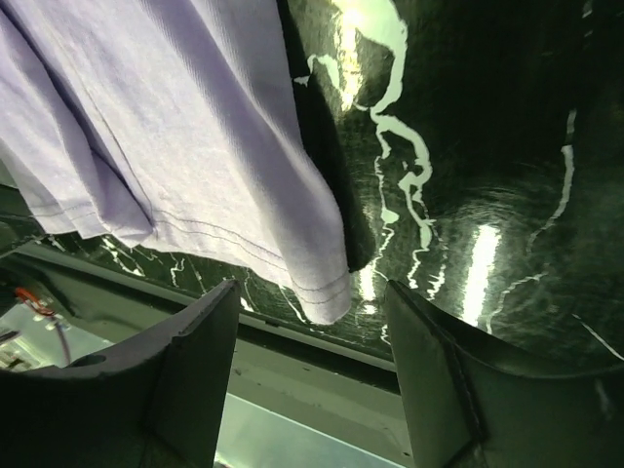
Could you check if the spot at [466, 44] is closer to the camera than 20 centimeters?
Yes

Judging from the image, how far is the spot at [514, 106] from the spot at [463, 16]? Reply in plain English.
Approximately 2.8 centimeters.

Which one is more distant from the lens: the spot at [579, 23] or the spot at [392, 112]? Reply in plain English.
I'd go with the spot at [392, 112].

Say how far the spot at [466, 44] is from the spot at [579, 23]. Reply in plain English.
~2.5 centimeters

Tell me the distance between the camera and the spot at [463, 16]. Reply in plain English.
Around 9.5 centimeters.

